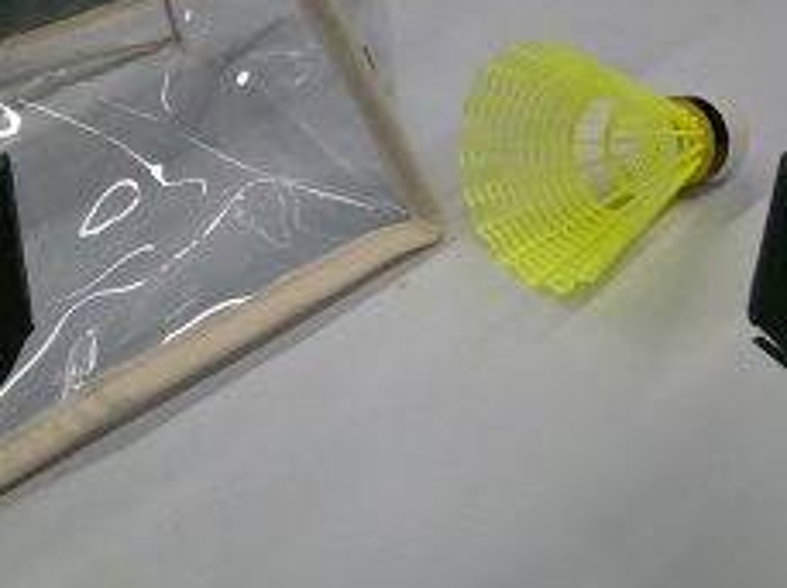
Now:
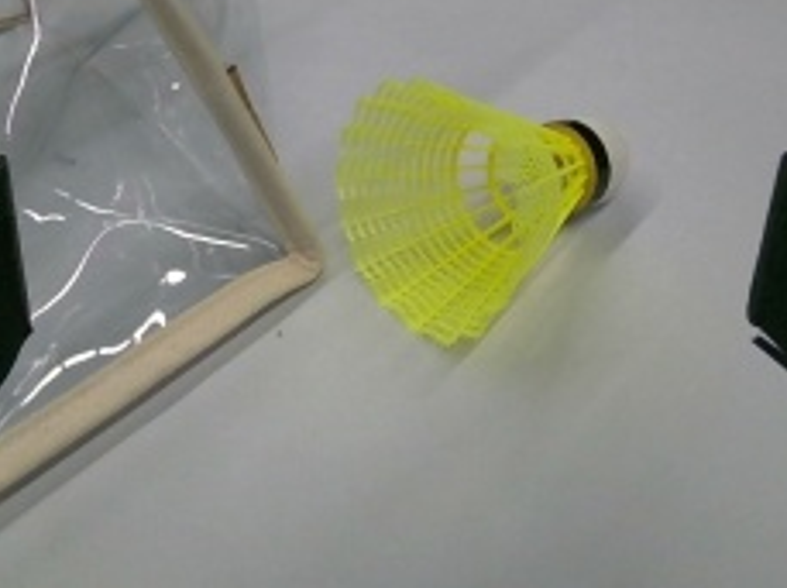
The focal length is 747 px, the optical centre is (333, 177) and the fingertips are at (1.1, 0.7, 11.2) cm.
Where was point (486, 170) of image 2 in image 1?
[603, 140]
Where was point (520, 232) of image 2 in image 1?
[637, 200]
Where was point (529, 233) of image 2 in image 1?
[645, 199]
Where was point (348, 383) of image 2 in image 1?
[466, 325]
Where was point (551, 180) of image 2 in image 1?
[667, 147]
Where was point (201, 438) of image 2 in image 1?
[327, 364]
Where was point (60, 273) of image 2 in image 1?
[201, 231]
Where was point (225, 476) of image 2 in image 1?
[349, 395]
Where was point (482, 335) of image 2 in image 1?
[597, 291]
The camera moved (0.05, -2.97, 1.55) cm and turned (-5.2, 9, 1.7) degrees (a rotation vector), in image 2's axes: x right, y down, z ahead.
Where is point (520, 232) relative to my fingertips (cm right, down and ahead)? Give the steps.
Same point in image 1: (637, 200)
Lens distortion: small
With the camera's turn undone = (637, 200) rotated by (5.2, -9, -1.7) degrees = (507, 126)
Shift in y = 126 - 232 = -106 px
Pixels from centre = 126 - 177 = -51 px
Depth = (focal length * move down - pixels from centre * move ahead) / shift = (747 * (-2.97) - (-51) * 1.55) / (-106) = (-2218.59 - (-79.05)) / (-106) = -2139.54 / (-106) = 20.2 cm
Right of the camera = (x - centre x) * depth / focal length = (520 - 333) * 20.2 / 747 = 5.1 cm
Down from the camera = (y - centre y) * depth / focal length = (232 - 177) * 20.2 / 747 = 1.5 cm
Offset = (right, down, depth) - fingertips = (5.1, 1.5, 20.2) - (1.1, 0.7, 11.2) = (4.0, 0.8, 9.0) cm
Is that point where the fingertips would close? no
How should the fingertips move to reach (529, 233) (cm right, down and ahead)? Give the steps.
Same point in image 1: (645, 199)
Lens distortion: small
With the camera's turn undone = (645, 199) rotated by (5.2, -9, -1.7) degrees = (515, 124)
Shift in y = 124 - 233 = -109 px
Pixels from centre = 124 - 177 = -53 px
Depth = (focal length * move down - pixels from centre * move ahead) / shift = (747 * (-2.97) - (-53) * 1.55) / (-109) = (-2218.59 - (-82.15)) / (-109) = -2136.44 / (-109) = 19.6 cm
Right of the camera = (x - centre x) * depth / focal length = (529 - 333) * 19.6 / 747 = 5.1 cm
Down from the camera = (y - centre y) * depth / focal length = (233 - 177) * 19.6 / 747 = 1.5 cm
Offset = (right, down, depth) - fingertips = (5.1, 1.5, 19.6) - (1.1, 0.7, 11.2) = (4.0, 0.8, 8.4) cm
Is that point where the fingertips would close? no
